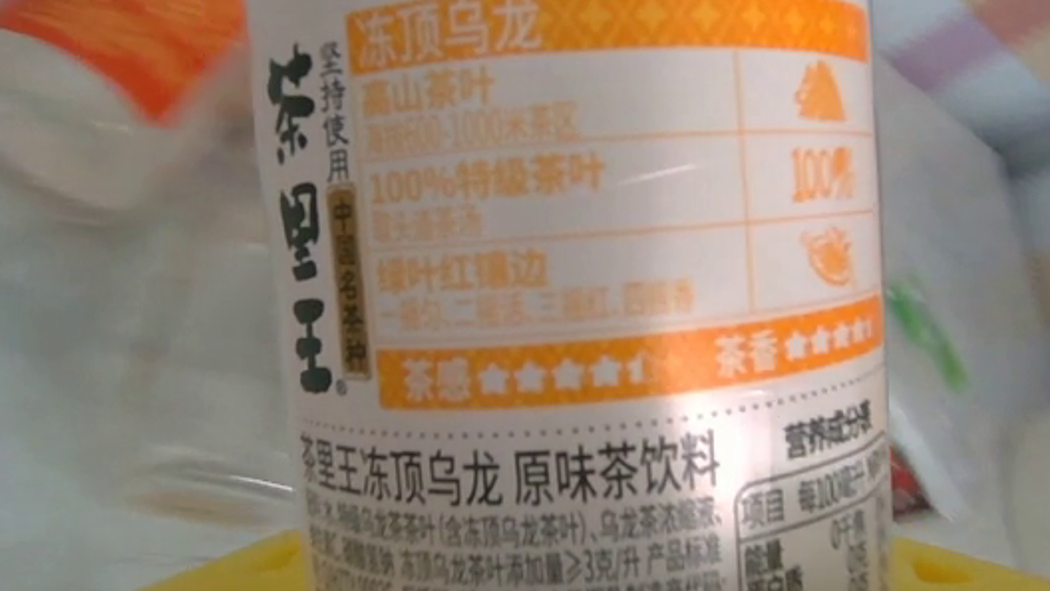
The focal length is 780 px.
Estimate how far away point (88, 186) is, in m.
0.214
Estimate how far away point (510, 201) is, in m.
0.053
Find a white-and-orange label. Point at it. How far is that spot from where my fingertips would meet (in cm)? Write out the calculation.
Where the fingertips would meet: at (613, 572), depth ≈ 9.3 cm
White-and-orange label: at (567, 120), depth ≈ 5.3 cm
Ahead = object depth - fingertip depth = 5.3 - 9.3 = -4.0 cm
Right of the fingertips ≈ -0.3 cm
Down from the fingertips ≈ -4.6 cm
Straight-line distance = √(ahead² + right² + down²) = √((-4.0)² + (-0.3)² + (-4.6)²) = 6.1 cm
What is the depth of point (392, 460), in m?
0.056
